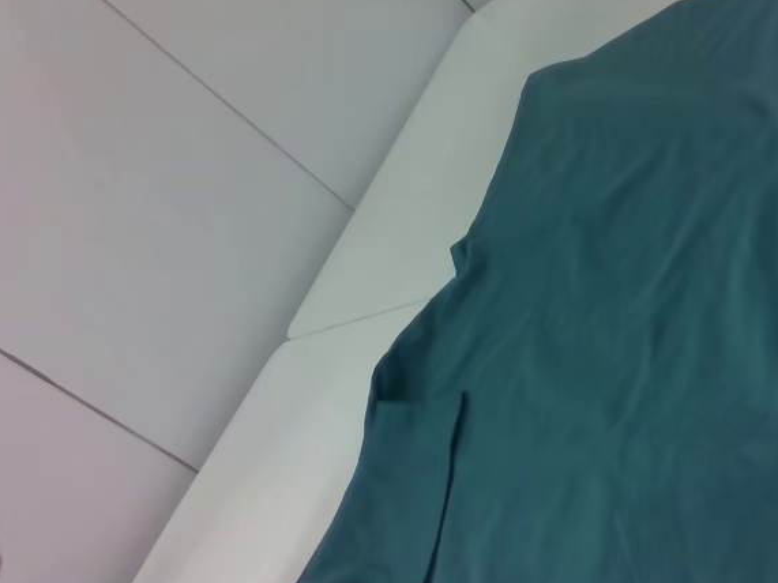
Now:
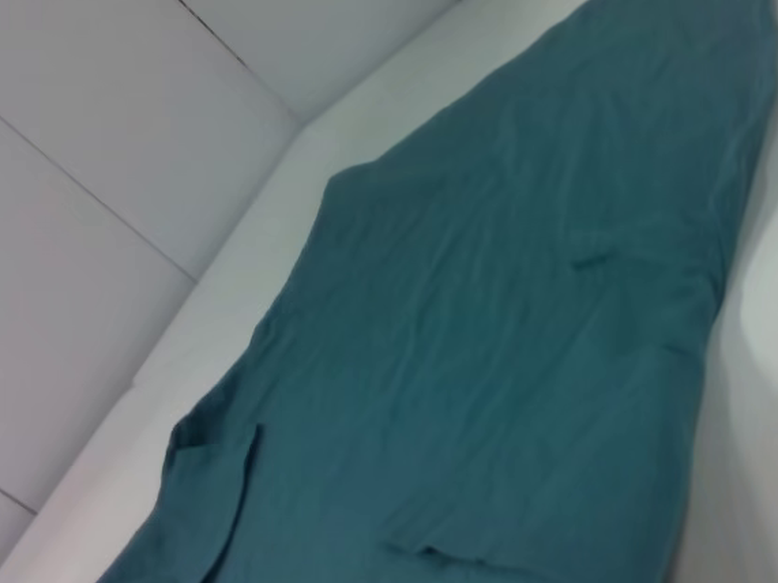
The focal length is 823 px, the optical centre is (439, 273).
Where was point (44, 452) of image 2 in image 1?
[201, 404]
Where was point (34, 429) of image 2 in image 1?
[191, 381]
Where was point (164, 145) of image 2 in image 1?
[316, 49]
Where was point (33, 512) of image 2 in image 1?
[193, 469]
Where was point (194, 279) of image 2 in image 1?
[349, 206]
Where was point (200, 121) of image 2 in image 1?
[356, 16]
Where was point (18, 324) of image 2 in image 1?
[170, 270]
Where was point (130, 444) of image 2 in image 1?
[284, 434]
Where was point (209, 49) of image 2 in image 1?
out of view
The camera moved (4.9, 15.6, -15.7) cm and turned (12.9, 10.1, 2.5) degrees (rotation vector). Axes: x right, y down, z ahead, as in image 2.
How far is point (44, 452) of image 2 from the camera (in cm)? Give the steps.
Same point in image 1: (201, 404)
Lens distortion: small
Corrected for the turn = (201, 404) rotated by (-12.9, -10.1, -2.5) degrees = (21, 638)
Parallax in y = 638 - 452 = 186 px
Pixels from centre = 638 - 273 = 365 px
Depth = (focal length · move down - pixels from centre · move ahead) / parallax = (823 · 15.6 - 365 · (-15.7)) / 186 = (12838.8 - (-5730.5)) / 186 = 18569.3 / 186 = 99.8 cm
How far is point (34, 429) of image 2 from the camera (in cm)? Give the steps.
Same point in image 1: (191, 381)
Lens distortion: small
Corrected for the turn = (191, 381) rotated by (-12.9, -10.1, -2.5) degrees = (10, 611)
Parallax in y = 611 - 429 = 182 px
Pixels from centre = 611 - 273 = 338 px
Depth = (focal length · move down - pixels from centre · move ahead) / parallax = (823 · 15.6 - 338 · (-15.7)) / 182 = (12838.8 - (-5306.6)) / 182 = 18145.4 / 182 = 99.7 cm
